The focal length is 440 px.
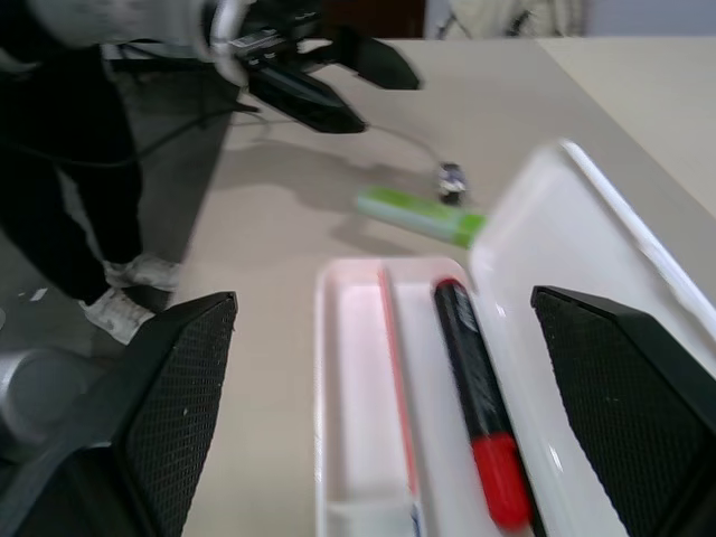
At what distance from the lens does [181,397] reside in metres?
0.067

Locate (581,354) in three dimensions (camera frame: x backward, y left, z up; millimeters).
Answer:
(-81, -42, -15)

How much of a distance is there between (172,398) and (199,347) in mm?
13

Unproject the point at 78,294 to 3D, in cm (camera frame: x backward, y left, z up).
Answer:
(-90.3, 56.4, -4.9)

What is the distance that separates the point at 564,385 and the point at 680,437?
30 mm

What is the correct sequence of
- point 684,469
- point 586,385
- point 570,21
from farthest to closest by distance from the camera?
point 570,21, point 586,385, point 684,469

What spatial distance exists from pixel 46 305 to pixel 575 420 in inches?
45.15

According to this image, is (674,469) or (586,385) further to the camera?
(586,385)

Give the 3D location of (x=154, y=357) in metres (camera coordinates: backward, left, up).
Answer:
(-0.063, 0.028, -0.012)

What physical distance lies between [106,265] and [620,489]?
105.9cm

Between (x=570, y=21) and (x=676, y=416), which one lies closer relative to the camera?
(x=676, y=416)

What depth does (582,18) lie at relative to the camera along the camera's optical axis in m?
0.835

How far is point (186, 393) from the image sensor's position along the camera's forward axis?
0.227ft

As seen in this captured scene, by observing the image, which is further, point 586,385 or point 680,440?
point 586,385

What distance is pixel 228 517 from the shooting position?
0.415ft

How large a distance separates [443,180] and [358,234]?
62 mm

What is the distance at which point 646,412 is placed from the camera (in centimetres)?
6.3

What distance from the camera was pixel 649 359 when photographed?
0.063 metres

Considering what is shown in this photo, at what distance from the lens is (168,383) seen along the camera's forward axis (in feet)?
0.206

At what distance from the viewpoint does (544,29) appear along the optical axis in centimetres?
84.7

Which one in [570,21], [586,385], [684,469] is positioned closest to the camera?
[684,469]

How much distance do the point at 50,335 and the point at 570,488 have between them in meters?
1.075

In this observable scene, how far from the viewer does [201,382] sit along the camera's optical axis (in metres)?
0.077
